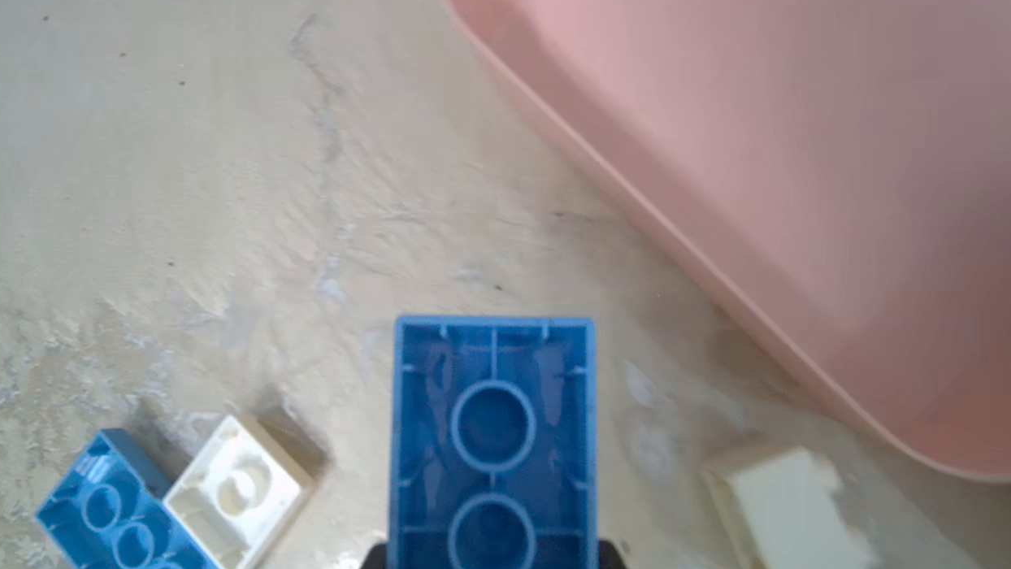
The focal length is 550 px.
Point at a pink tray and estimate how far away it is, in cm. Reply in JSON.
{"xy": [894, 38], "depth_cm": 16.7}
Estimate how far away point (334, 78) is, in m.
0.20
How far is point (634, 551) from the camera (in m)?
0.15
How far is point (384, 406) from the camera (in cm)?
17.3
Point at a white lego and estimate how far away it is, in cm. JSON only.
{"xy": [238, 492], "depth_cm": 16.3}
